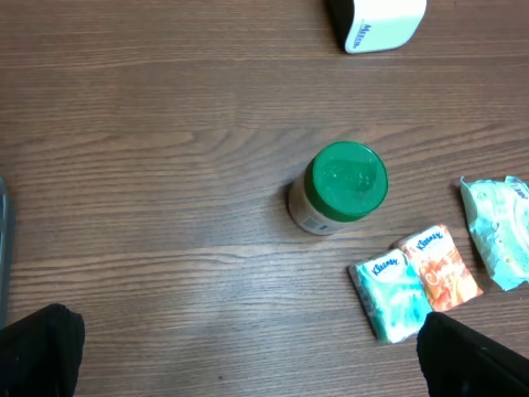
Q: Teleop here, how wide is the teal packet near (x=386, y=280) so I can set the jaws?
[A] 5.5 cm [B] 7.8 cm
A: [A]
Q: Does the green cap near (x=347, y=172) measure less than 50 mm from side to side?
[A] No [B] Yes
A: [A]
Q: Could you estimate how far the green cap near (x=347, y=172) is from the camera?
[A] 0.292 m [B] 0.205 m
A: [A]
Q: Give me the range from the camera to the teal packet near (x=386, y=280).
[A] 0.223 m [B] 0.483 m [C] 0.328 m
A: [C]
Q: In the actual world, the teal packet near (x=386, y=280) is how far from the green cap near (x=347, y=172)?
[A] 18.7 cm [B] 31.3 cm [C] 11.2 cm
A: [C]
